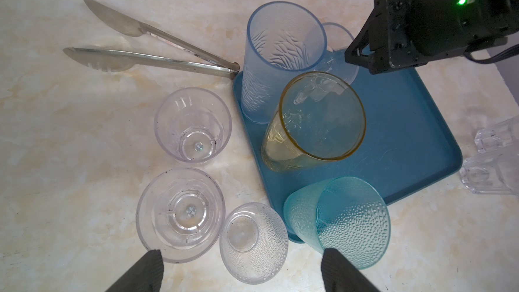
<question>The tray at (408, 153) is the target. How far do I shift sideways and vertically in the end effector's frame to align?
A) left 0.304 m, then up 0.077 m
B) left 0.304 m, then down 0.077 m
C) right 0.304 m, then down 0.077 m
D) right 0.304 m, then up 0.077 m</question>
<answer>C</answer>
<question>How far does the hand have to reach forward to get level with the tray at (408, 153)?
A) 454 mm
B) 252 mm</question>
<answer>B</answer>
